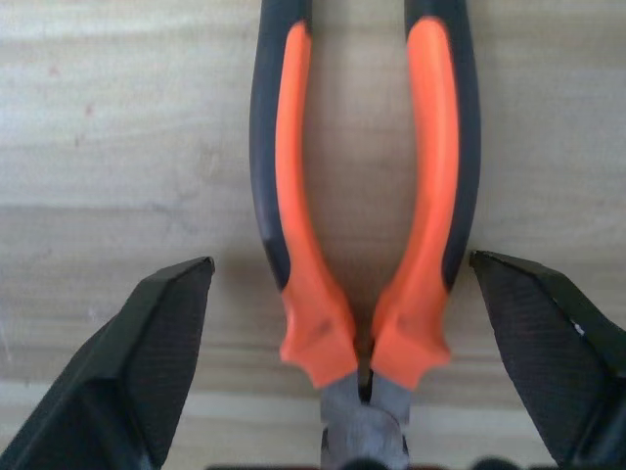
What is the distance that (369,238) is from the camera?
0.10 metres

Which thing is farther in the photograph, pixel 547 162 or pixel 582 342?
pixel 547 162

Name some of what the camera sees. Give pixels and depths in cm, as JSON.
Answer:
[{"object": "pliers", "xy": [436, 186], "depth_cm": 8.6}]

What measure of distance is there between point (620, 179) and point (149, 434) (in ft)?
0.42

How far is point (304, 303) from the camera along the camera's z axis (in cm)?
9.2

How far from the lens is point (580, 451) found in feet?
0.22

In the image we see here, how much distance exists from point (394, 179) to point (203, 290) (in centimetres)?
5.5

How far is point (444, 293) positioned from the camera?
91 mm

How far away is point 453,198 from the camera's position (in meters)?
0.09

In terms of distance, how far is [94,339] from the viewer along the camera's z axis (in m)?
0.07

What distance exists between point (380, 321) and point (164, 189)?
2.72 inches

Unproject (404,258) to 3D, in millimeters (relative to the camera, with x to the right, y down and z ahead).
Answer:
(23, 6, 94)

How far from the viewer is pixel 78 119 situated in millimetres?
106

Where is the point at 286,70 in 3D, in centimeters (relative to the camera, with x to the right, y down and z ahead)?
(-0.5, -3.7, 8.5)

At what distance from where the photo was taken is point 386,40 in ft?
0.31

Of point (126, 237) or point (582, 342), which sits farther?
point (126, 237)

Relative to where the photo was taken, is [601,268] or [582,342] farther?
[601,268]

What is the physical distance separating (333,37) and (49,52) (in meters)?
0.08
